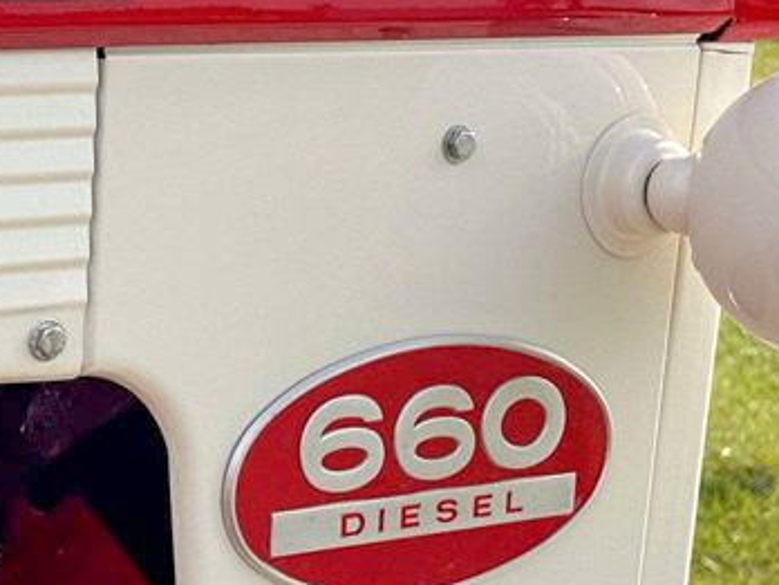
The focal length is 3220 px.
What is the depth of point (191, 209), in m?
1.206
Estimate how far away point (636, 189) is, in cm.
128.7
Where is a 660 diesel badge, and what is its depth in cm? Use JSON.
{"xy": [417, 465], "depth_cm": 128.1}
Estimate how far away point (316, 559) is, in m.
1.264
